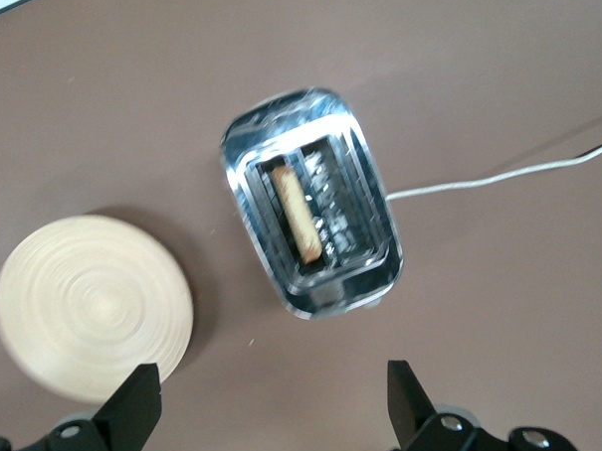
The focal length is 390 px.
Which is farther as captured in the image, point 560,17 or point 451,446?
point 560,17

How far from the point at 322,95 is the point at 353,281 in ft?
0.67

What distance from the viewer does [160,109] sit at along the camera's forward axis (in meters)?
0.57

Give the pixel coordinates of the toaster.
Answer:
[367, 262]

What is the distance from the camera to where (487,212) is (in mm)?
597

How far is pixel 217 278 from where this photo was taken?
2.023 ft

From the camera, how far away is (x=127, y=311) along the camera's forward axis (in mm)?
608

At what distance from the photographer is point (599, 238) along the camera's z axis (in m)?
0.60

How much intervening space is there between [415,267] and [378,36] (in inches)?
13.86

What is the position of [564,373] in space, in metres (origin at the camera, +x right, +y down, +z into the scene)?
(0.446, 0.250, 0.644)

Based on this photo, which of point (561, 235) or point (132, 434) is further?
point (561, 235)

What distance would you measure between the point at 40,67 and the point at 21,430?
0.61 meters

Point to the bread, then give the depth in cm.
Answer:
[298,213], 41.4 cm

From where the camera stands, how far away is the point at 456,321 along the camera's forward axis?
0.63m

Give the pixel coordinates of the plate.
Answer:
[94,307]

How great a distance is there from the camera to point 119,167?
0.59 metres

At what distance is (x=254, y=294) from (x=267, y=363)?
0.398 feet

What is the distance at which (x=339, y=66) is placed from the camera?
22.04 inches

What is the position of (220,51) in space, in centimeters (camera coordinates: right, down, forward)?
(-11.6, -25.2, 55.6)
